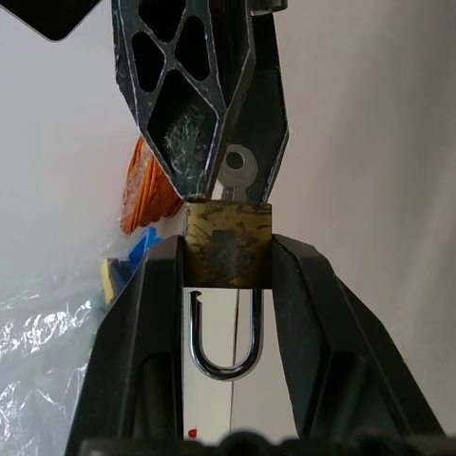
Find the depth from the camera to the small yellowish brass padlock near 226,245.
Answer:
10cm.
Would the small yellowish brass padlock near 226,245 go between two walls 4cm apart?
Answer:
Yes.
